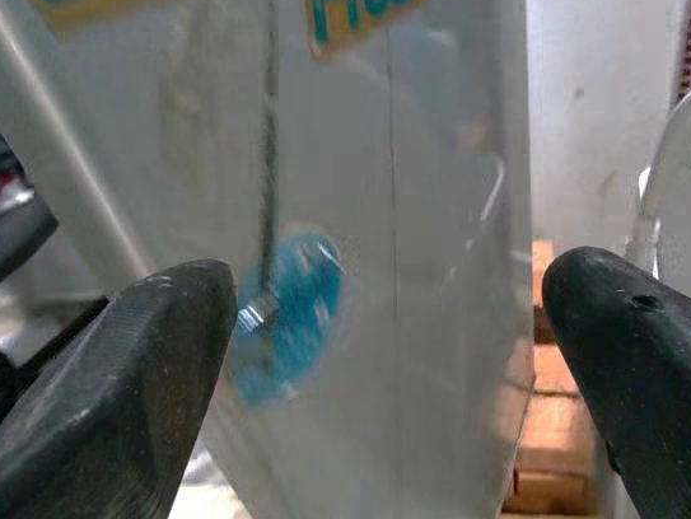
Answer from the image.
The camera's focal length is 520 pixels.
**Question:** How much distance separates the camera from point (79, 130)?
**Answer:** 0.160 m

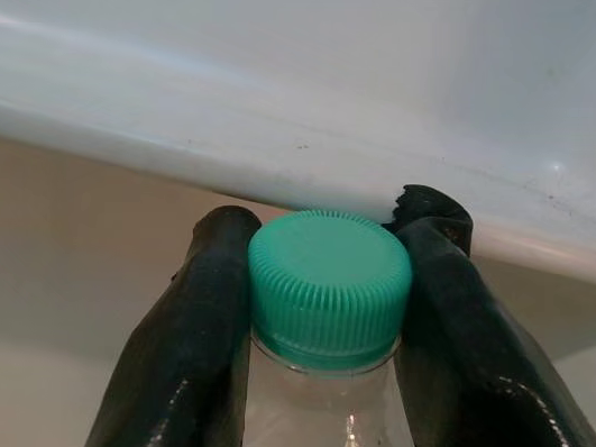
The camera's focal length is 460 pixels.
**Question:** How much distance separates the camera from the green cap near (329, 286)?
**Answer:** 0.073 m

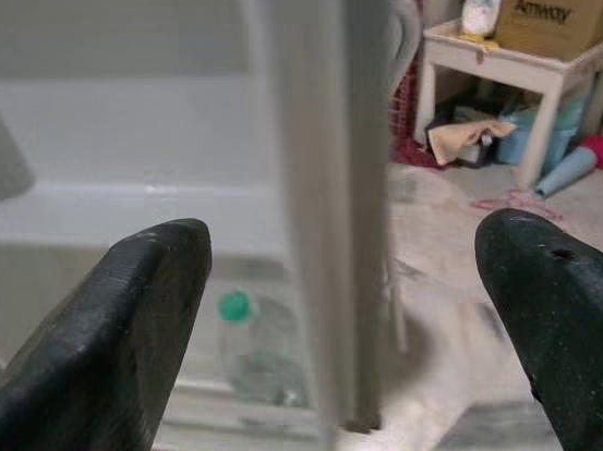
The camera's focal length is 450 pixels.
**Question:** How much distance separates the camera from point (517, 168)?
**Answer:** 1.407 m

